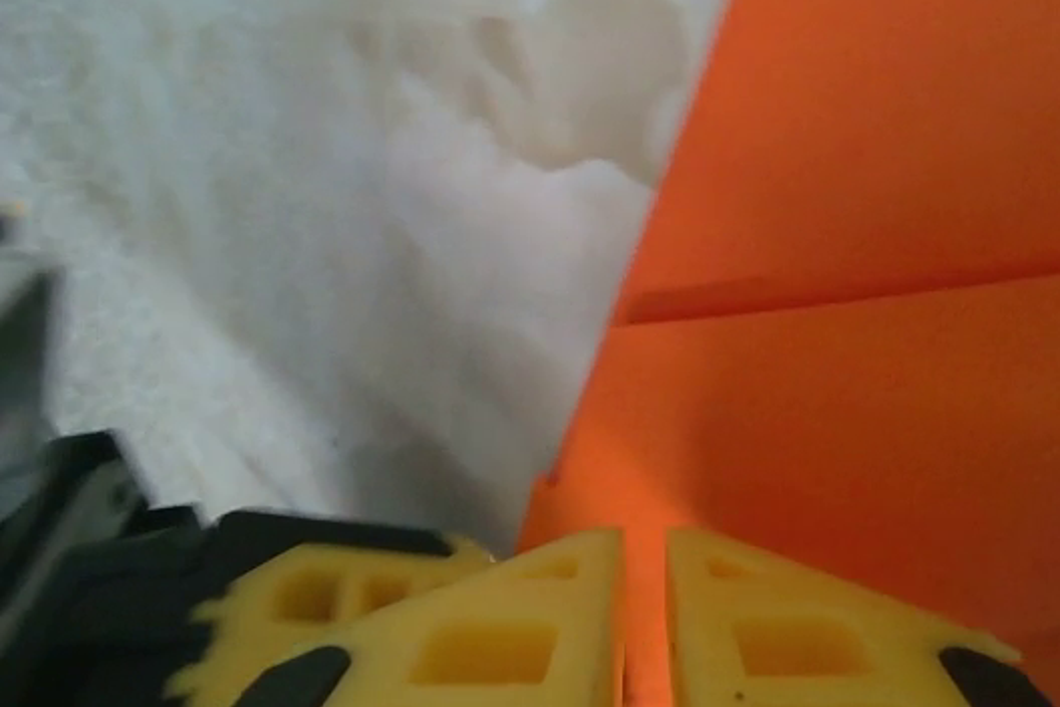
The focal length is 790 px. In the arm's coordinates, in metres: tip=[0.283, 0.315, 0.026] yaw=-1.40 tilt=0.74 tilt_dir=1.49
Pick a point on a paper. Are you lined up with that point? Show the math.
Paper: pixel (964, 320)
Going straight down, the gripper lands at: (723, 509)
Offset right in the image ~ 0.028 m
Offset up in the image ~ 0.034 m
Image right, in the arm's axes = (cos(yaw), sin(yaw)) = (cos(-1.40), sin(-1.40)) = (0.170, -0.985)
Image up, in the arm's axes = (-sin(yaw), cos(yaw)) = (0.985, 0.170)
Move = offset right * image right + offset up * image up = 0.028 * (0.170, -0.985) + 0.034 * (0.985, 0.170) = (0.038, -0.022) m
Goal = tip + move = (0.283, 0.315) + (0.038, -0.022) = (0.321, 0.293) m
Distance to move = sqrt(0.038**2 + (-0.022)**2) = 0.044 m
Lined up (within 0.02 m)? 0.044 >= 0.02, so no
